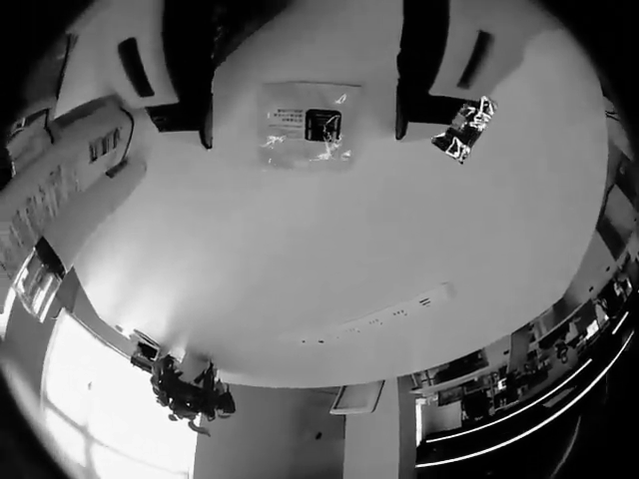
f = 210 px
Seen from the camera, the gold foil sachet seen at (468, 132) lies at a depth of 11 cm.
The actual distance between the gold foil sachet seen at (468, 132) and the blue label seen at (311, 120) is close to 12 cm.
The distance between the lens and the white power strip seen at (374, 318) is 29 cm.
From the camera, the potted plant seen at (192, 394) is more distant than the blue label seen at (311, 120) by 37 cm.
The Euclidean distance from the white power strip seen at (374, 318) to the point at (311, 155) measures 25 cm.
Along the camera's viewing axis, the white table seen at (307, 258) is 21 cm out.
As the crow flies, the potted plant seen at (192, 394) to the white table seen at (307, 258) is 73 cm.
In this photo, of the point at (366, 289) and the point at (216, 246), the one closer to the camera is the point at (216, 246).
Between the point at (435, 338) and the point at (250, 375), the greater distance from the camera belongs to the point at (250, 375).
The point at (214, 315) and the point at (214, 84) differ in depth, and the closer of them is the point at (214, 84).
